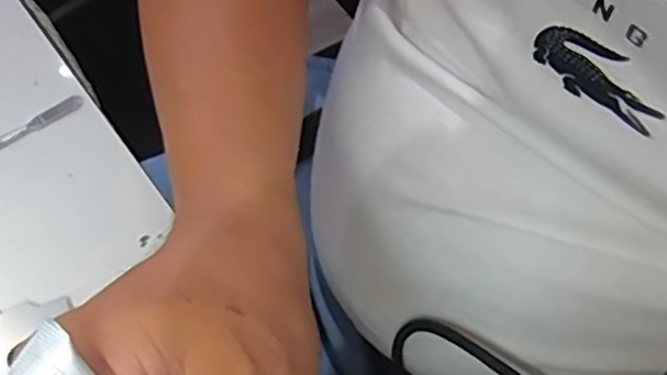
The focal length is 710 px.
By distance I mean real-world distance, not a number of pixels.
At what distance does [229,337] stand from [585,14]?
168mm

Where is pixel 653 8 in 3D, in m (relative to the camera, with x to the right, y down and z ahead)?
(0.102, -0.057, 0.228)

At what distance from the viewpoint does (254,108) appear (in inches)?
10.92

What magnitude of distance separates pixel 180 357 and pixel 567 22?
7.08 inches

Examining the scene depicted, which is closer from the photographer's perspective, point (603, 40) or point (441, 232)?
point (603, 40)

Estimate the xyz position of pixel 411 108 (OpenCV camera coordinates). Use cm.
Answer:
(3.7, -3.8, 33.6)

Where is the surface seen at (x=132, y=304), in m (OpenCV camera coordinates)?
(-0.056, 0.032, 0.199)

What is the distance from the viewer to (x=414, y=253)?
0.342 metres

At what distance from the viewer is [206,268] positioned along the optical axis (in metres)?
0.210

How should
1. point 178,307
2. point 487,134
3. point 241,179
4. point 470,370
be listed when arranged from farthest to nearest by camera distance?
point 470,370, point 487,134, point 241,179, point 178,307

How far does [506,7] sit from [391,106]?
0.085m

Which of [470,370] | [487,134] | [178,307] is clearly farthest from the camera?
[470,370]

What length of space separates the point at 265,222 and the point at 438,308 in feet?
0.446

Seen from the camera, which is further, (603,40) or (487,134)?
(487,134)

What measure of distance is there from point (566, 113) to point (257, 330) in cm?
15.6

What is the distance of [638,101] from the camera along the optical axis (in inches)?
10.14

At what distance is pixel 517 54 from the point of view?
285 mm

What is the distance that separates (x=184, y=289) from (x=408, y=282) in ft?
0.552

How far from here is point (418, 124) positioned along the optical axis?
33.3cm

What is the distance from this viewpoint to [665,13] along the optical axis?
0.225 m

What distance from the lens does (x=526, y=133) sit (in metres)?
0.301

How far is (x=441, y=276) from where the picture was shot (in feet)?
1.105
